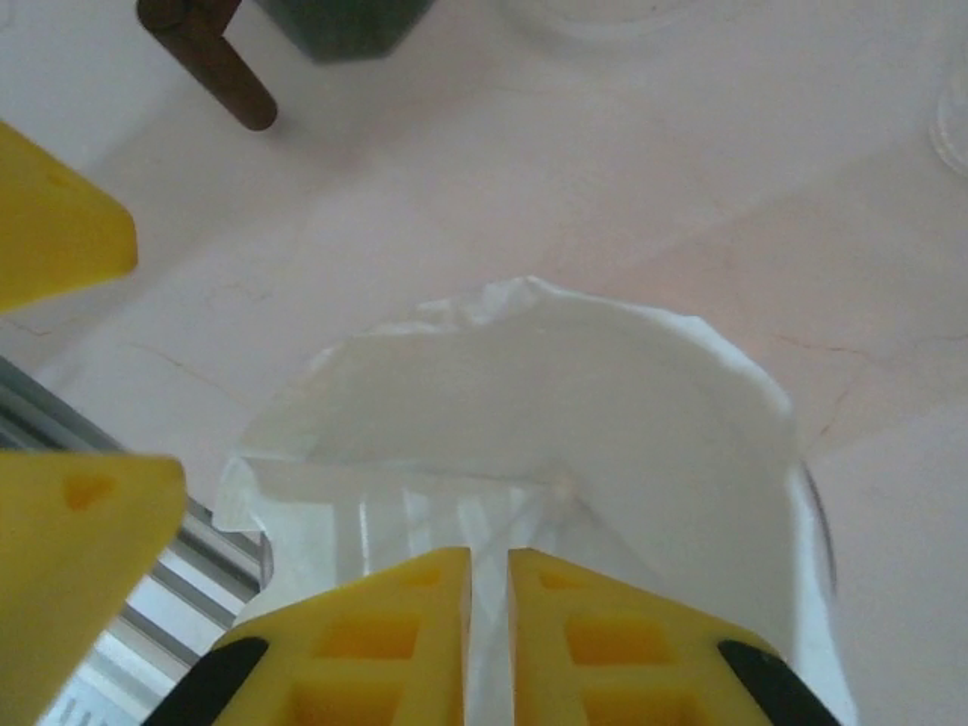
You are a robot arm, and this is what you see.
A person stands in front of the camera, facing it. Which of their hands, left or right, is farther from the brown handle at (212, 62)? Answer: left
Put a dot at the midpoint of the filter at (605, 409) and the brown handle at (212, 62): is the filter at (605, 409) to the dot's left or right? Answer: right
From the camera's view, which way, left or right, would the filter at (605, 409) need to slide to meet the gripper? Answer: left
